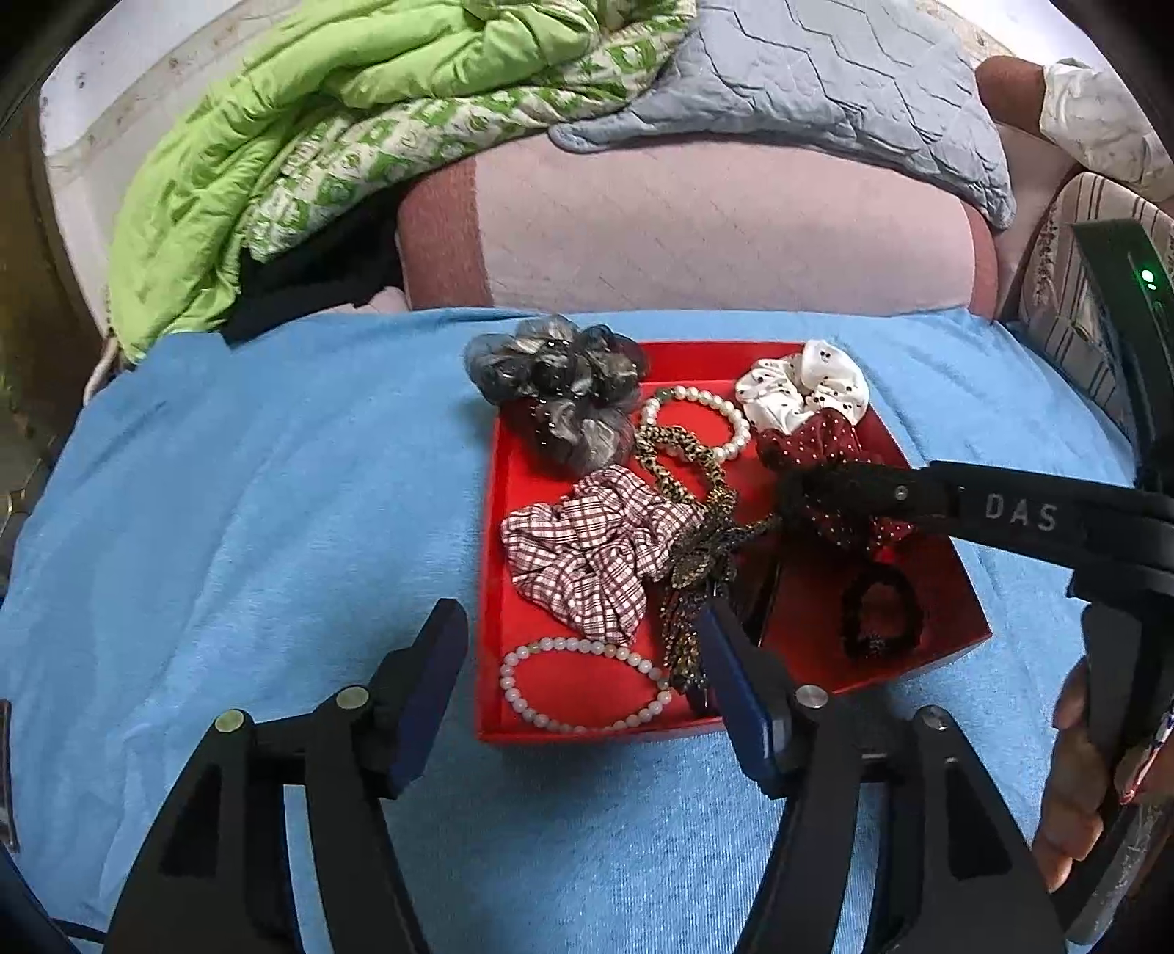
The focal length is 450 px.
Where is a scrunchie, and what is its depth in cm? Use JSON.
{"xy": [580, 555], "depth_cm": 19.7}
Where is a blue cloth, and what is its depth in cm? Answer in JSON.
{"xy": [250, 521], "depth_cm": 23.7}
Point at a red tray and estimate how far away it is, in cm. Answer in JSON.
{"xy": [580, 690], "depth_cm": 17.7}
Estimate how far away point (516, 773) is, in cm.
15.5
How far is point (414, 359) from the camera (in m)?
0.357
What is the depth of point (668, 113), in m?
0.306
